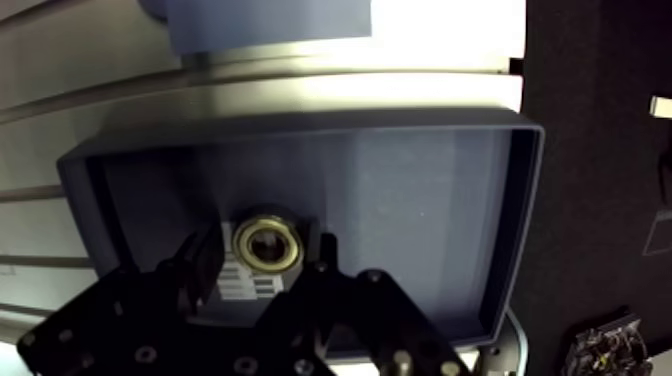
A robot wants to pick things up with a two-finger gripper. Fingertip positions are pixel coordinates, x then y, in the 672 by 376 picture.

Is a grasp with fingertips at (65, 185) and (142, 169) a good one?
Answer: Yes

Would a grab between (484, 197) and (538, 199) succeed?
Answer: Yes

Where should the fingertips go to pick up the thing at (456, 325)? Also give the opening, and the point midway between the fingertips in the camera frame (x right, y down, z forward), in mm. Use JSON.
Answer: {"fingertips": [[285, 90], [290, 148]], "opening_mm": 25, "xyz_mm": [-18, -32, 154]}

